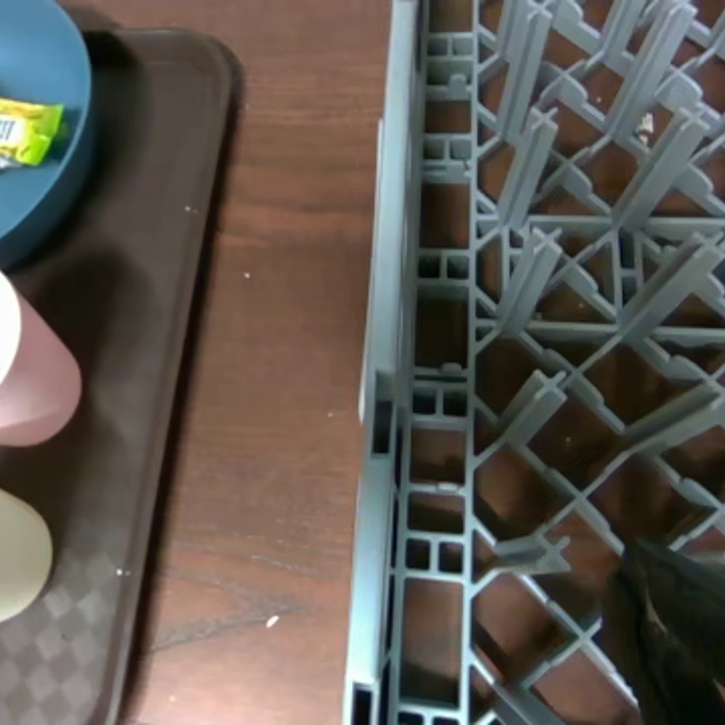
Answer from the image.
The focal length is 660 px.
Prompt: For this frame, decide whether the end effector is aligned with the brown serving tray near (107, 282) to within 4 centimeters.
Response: no

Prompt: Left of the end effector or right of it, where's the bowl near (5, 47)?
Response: To line up with the bowl near (5, 47), the gripper must shift left.

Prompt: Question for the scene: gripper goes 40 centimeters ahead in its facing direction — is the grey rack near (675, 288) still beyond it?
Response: no

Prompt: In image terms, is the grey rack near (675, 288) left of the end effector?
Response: no

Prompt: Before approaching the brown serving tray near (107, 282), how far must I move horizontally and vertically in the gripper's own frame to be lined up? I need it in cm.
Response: To center the brown serving tray near (107, 282) on the tool axis, the gripper moves 9.4 centimeters to the left and 3.9 centimeters down.

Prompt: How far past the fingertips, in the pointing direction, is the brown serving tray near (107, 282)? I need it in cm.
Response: The approach depth from the fingertips to the brown serving tray near (107, 282) is about 26.8 centimeters.

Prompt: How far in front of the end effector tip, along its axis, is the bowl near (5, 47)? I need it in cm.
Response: The gripper's remaining advance to be level with the bowl near (5, 47) is 36.2 centimeters.

